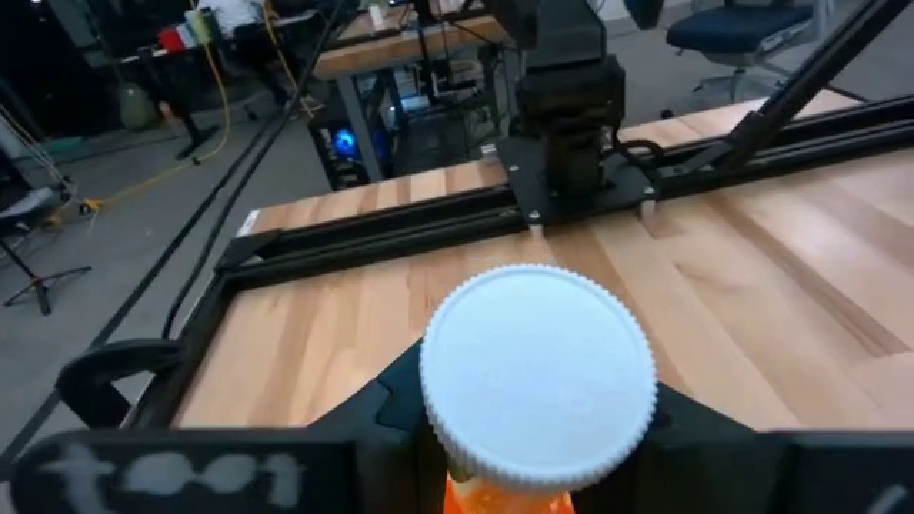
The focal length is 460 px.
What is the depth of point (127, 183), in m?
3.497
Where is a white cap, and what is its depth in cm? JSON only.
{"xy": [539, 374], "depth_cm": 5.0}
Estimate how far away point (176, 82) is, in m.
3.990
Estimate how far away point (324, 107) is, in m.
2.213
